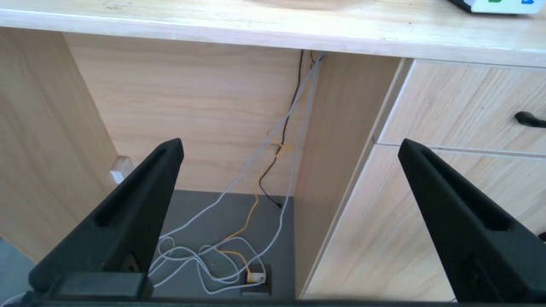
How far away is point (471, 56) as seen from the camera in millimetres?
320

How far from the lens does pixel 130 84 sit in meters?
0.98

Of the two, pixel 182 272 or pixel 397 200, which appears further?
pixel 182 272

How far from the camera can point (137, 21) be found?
11.92 inches

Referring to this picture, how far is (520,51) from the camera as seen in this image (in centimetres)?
31.7

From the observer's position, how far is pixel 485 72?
33.1cm

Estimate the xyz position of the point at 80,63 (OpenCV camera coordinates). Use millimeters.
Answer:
(-617, -301, 927)

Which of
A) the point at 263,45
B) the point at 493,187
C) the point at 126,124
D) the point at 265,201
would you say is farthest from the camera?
the point at 265,201

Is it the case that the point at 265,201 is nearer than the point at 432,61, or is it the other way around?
the point at 432,61

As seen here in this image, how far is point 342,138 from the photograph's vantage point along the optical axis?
58.0cm

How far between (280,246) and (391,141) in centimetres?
89.6

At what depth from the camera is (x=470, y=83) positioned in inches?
13.41

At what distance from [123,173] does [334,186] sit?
94.1 centimetres

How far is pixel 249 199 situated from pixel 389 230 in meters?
0.83

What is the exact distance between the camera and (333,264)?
720mm

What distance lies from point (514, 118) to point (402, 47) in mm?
196

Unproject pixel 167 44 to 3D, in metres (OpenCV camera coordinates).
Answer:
(-0.318, -0.338, 0.868)
